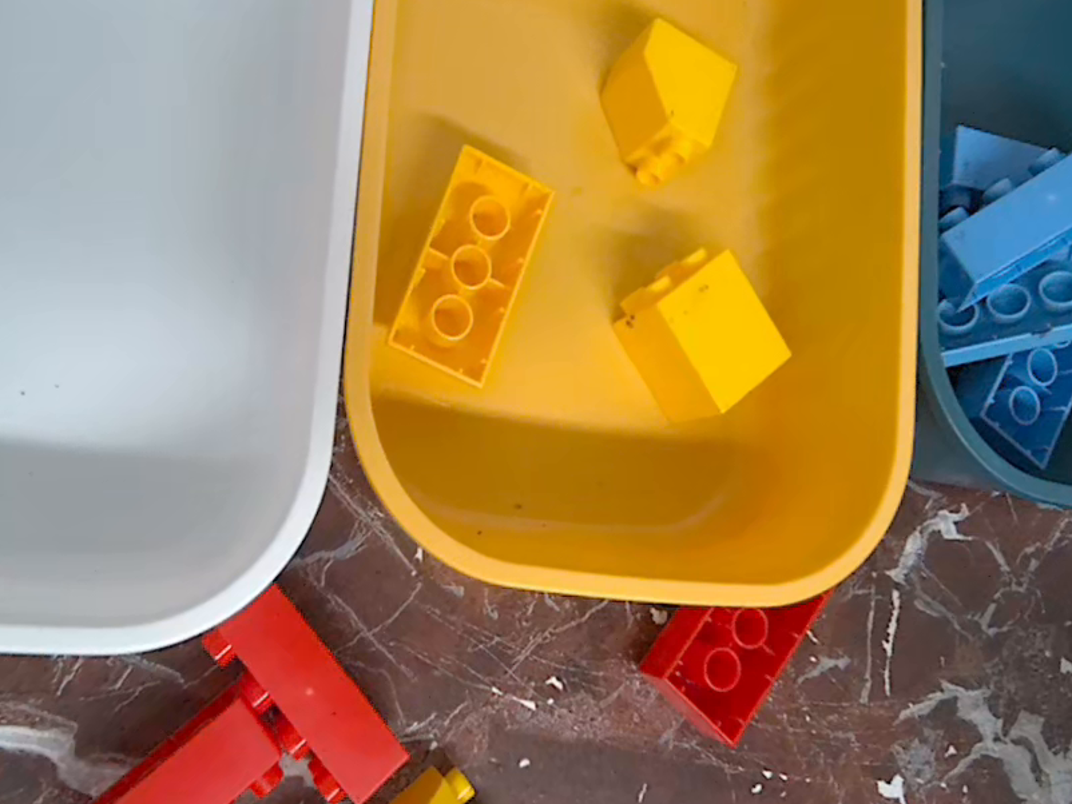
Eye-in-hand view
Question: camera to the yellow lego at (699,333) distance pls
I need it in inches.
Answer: Depth: 11.0 in.

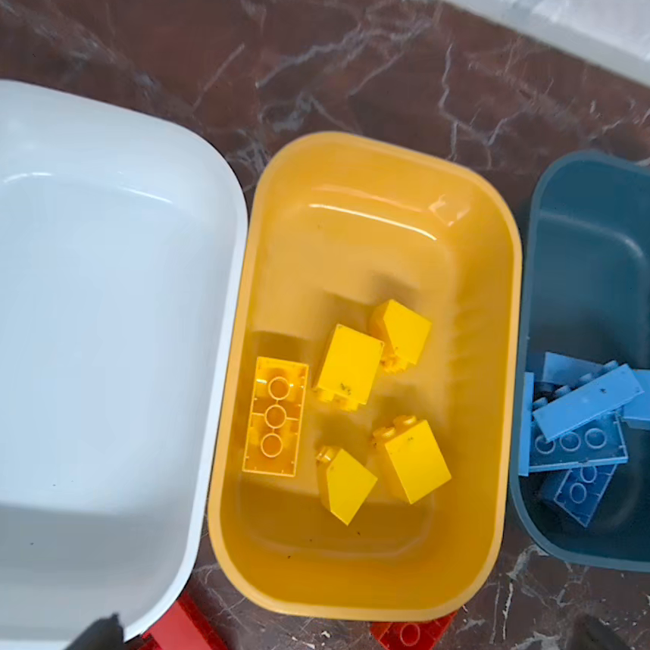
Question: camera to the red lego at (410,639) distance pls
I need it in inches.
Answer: Depth: 12.5 in.

